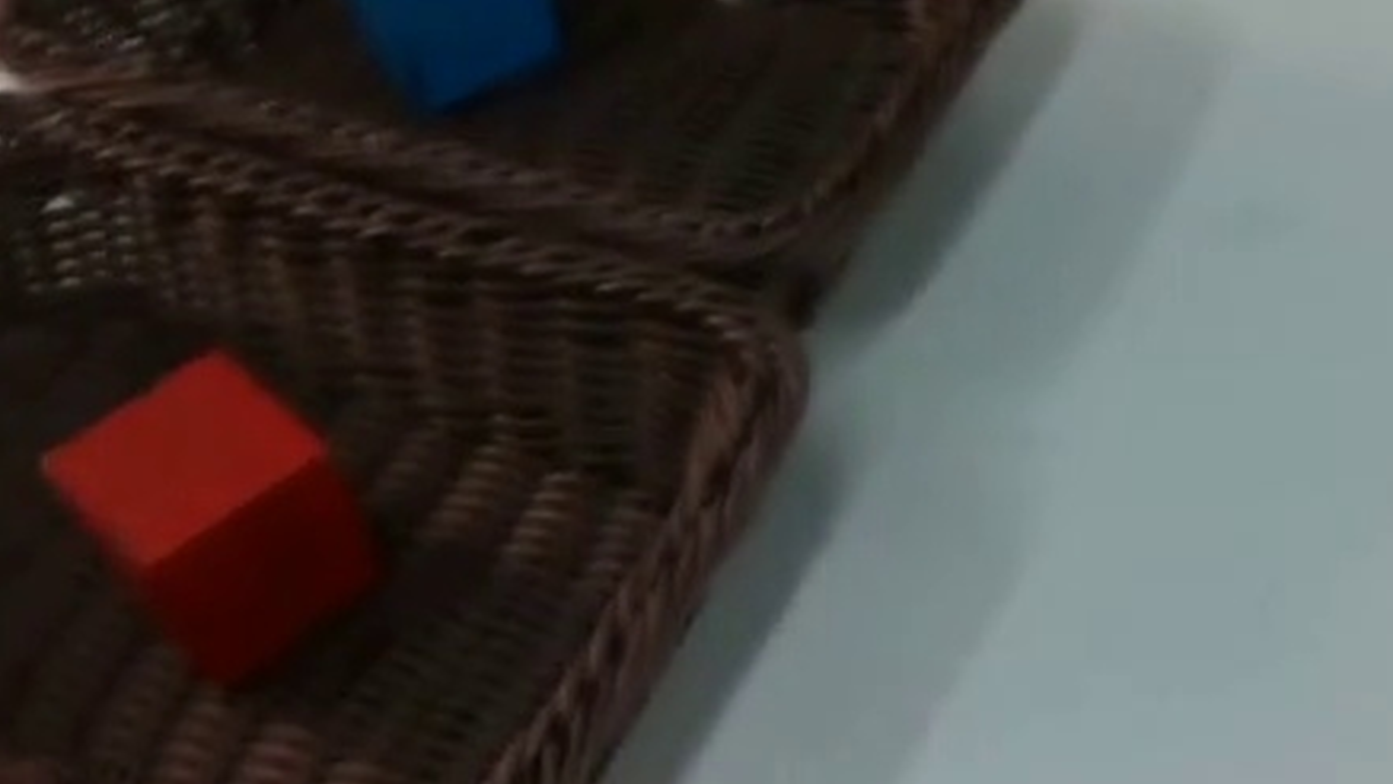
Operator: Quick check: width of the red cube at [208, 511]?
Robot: Approximately 0.051 m
